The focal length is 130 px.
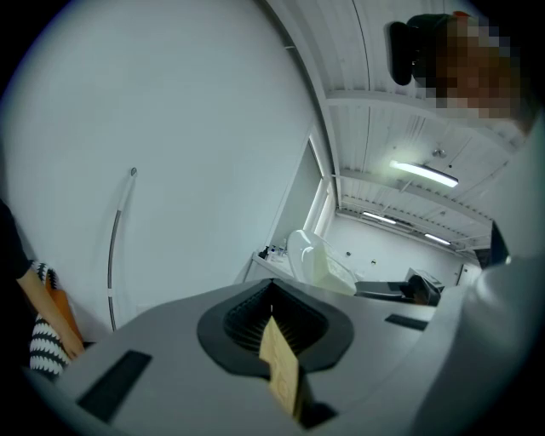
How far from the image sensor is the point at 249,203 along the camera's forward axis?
941mm

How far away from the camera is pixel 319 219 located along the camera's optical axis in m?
3.136

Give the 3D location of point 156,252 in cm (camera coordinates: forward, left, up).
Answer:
(50.0, 56.9, -16.7)

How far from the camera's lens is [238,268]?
1.054m

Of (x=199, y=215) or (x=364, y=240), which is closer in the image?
(x=199, y=215)

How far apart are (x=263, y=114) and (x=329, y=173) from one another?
2145 mm

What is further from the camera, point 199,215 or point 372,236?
point 372,236

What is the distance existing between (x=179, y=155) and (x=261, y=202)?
67.7 centimetres

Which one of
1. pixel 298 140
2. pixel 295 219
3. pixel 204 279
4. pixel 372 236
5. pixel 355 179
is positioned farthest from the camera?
pixel 372 236

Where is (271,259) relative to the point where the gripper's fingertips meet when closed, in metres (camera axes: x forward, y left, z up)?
(1.130, 0.013, -0.348)

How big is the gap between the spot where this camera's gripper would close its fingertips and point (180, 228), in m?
0.675

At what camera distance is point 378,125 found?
1.191 meters

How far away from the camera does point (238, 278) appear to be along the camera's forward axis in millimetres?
1087

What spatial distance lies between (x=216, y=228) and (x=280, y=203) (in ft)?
2.352

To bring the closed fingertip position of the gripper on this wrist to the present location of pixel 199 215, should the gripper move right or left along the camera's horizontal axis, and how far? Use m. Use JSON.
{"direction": "left", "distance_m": 0.404}

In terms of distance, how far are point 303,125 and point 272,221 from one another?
1113 mm

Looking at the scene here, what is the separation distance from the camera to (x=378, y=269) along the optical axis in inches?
139.86

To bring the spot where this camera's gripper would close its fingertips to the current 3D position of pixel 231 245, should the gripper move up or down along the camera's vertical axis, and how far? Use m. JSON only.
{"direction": "down", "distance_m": 0.145}

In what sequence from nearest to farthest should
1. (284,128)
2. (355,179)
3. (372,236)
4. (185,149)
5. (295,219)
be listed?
1. (185,149)
2. (284,128)
3. (295,219)
4. (355,179)
5. (372,236)

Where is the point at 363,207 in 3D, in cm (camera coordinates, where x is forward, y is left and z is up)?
(344.7, -279.0, 35.0)

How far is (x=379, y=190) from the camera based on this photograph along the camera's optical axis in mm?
2516

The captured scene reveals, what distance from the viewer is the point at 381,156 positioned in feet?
5.401

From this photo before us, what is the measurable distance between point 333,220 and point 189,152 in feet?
15.878

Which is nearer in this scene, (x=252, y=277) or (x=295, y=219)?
(x=252, y=277)

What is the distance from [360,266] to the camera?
3.856 metres

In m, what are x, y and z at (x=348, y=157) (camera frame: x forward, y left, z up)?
(2.088, -1.453, 1.168)

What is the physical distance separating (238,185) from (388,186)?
287.5 centimetres
